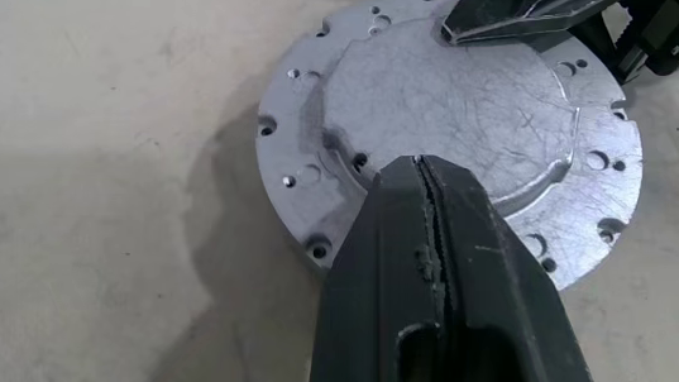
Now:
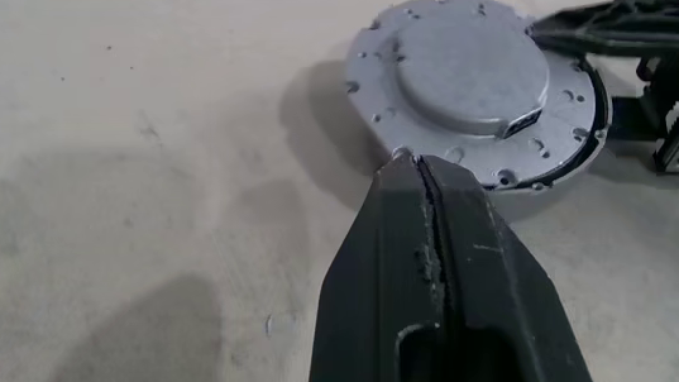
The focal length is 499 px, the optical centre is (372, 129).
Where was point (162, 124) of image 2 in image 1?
out of view
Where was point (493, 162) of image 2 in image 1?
hidden
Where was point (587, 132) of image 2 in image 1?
moved
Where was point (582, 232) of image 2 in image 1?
hidden
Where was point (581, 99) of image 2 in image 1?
moved
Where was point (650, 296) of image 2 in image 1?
[616, 317]
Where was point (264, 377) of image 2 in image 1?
out of view
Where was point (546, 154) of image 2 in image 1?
moved
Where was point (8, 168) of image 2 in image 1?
out of view
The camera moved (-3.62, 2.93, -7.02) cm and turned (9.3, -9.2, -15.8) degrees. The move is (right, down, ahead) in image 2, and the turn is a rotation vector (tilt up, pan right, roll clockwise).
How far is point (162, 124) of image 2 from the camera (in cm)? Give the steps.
Match in image 1: out of view, so can't triangulate
Depth ≈ 19.2 cm
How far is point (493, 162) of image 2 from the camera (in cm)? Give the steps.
Match in image 1: hidden, so can't triangulate
Depth ≈ 16.5 cm
